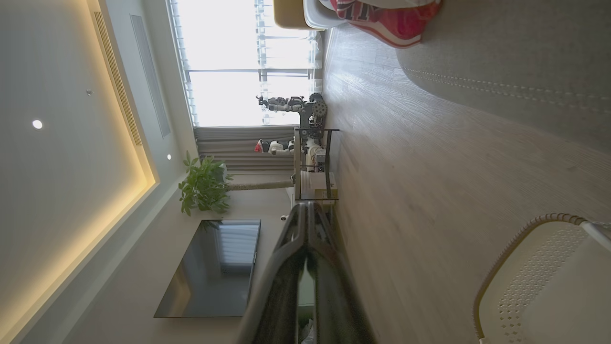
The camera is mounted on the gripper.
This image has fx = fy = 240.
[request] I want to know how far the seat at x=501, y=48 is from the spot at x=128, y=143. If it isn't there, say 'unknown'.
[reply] 13.0 feet
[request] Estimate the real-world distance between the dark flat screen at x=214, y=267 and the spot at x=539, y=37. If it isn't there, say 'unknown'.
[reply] 10.0 feet
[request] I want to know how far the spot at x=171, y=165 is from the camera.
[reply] 12.8 feet
